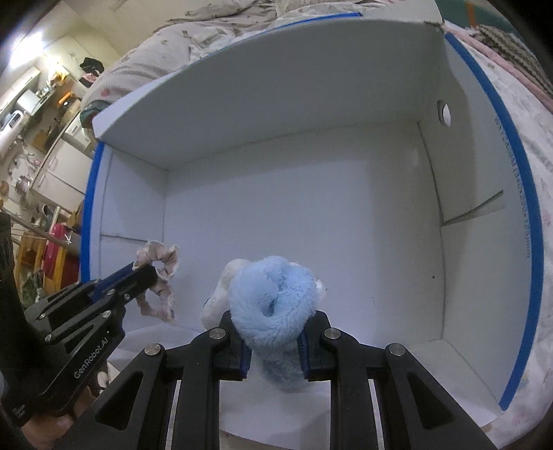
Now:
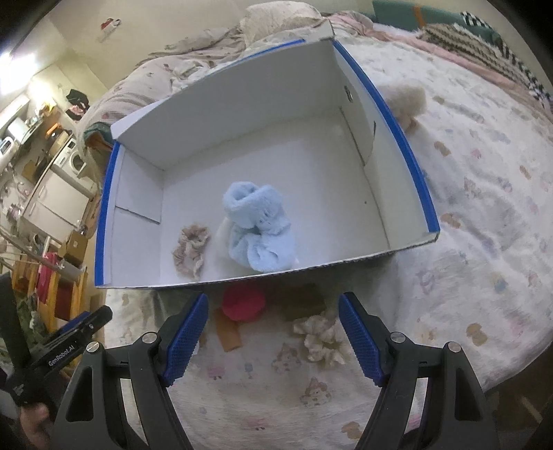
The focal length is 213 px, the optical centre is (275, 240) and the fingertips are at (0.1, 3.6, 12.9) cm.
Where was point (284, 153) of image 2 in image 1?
[334, 176]
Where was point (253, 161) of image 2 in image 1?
[292, 181]
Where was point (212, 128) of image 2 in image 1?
[237, 123]
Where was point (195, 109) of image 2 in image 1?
[212, 94]
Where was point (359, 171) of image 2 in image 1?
[434, 230]
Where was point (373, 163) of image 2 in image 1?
[464, 237]
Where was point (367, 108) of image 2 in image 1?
[489, 163]
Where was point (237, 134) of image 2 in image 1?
[271, 133]
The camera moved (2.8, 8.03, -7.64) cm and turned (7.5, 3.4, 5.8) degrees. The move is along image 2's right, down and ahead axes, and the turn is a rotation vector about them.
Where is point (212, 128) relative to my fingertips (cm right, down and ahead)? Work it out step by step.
In image 1: (237, 123)
Lens distortion: too large to triangulate
Depth by eye: about 27.6 cm
Right of the camera: about -9.3 cm
Down from the camera: about -16.5 cm
From the fingertips = (right, down, depth) - fingertips = (-9.3, -16.5, 27.6) - (0.1, 3.6, 12.9) = (-9.4, -20.1, 14.7) cm
Is that point where the fingertips would close? no
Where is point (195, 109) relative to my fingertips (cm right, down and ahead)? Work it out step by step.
In image 1: (212, 94)
Lens distortion: too large to triangulate
Depth by eye: about 23.2 cm
Right of the camera: about -10.7 cm
Down from the camera: about -17.5 cm
From the fingertips = (right, down, depth) - fingertips = (-10.7, -17.5, 23.2) - (0.1, 3.6, 12.9) = (-10.8, -21.1, 10.3) cm
Is that point where the fingertips would close? no
